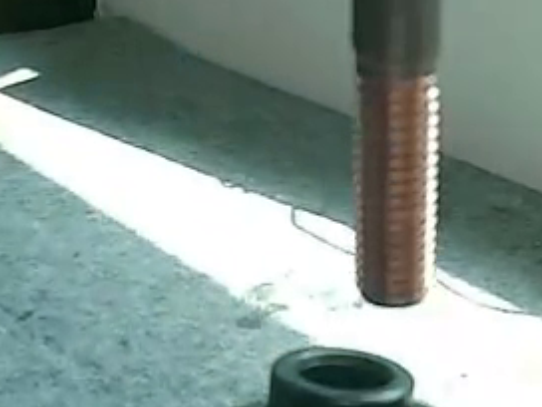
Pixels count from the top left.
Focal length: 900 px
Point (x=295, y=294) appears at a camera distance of 16.5 in.
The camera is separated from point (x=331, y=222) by 19.1 in.
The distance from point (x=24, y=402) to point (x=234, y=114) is 12.4 in.
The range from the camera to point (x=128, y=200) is 19.6 in.
